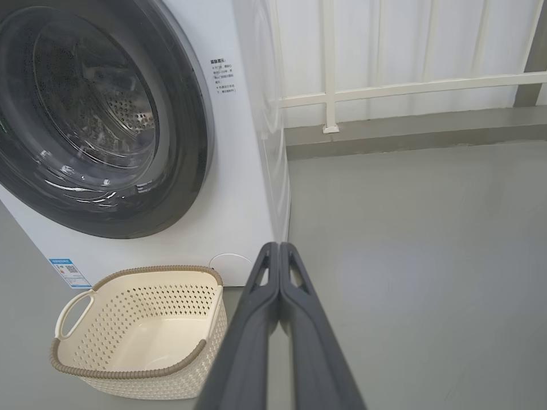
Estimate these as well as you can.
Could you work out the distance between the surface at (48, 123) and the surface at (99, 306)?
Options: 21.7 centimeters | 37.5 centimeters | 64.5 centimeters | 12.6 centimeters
37.5 centimeters
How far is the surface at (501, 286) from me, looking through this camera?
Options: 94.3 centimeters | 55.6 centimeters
55.6 centimeters
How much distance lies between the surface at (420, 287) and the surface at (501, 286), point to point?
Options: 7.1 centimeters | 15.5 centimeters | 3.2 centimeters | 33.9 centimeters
15.5 centimeters
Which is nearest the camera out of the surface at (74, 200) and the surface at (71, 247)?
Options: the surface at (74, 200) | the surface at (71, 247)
the surface at (74, 200)
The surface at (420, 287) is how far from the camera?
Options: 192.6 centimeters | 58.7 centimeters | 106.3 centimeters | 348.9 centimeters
58.7 centimeters
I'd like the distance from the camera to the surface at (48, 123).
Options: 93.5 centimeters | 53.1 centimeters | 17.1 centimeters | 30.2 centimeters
53.1 centimeters
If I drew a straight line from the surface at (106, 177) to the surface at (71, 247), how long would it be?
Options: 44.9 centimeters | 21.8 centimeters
21.8 centimeters
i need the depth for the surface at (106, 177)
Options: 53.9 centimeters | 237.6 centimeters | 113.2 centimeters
53.9 centimeters
